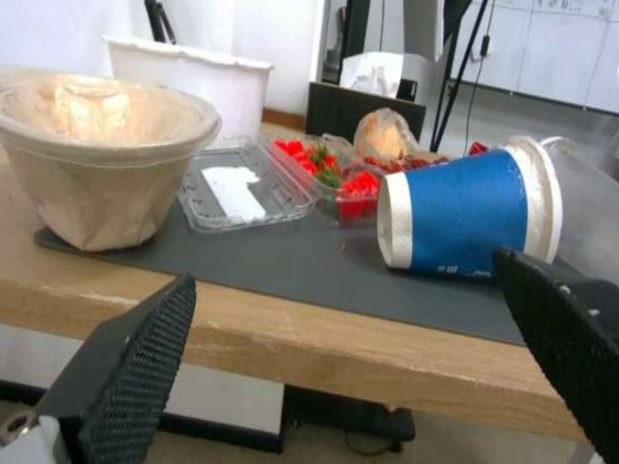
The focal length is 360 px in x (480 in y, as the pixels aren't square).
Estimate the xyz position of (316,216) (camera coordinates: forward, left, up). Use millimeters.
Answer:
(336, -7, 10)

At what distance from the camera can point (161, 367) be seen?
92 mm

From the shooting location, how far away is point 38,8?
0.755 metres

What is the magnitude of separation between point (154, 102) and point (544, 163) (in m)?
0.310

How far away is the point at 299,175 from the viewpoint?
33.5 cm

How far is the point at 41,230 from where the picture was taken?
232 millimetres

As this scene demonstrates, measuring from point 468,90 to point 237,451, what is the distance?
2.543 meters

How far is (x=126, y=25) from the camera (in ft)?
2.487

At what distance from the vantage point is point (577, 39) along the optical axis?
2286 millimetres

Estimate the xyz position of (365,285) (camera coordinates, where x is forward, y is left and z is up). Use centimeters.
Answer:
(24.7, -3.9, -2.8)

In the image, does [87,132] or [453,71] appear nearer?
[87,132]

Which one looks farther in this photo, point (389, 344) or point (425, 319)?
point (425, 319)

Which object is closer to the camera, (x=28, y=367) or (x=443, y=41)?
(x=28, y=367)

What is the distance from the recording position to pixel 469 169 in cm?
25.9

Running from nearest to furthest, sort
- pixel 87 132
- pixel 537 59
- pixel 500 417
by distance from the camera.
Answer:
pixel 500 417 → pixel 87 132 → pixel 537 59

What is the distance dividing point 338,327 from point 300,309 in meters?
0.024

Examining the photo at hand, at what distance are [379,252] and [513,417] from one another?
0.131m

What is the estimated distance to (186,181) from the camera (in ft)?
1.158

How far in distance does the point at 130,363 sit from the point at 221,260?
0.166 meters

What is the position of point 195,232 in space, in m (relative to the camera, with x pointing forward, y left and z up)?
(0.269, 0.085, 0.000)

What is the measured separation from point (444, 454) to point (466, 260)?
1.082 meters

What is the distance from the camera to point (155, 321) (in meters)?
0.089

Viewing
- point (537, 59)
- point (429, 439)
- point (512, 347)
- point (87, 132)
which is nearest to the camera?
point (512, 347)
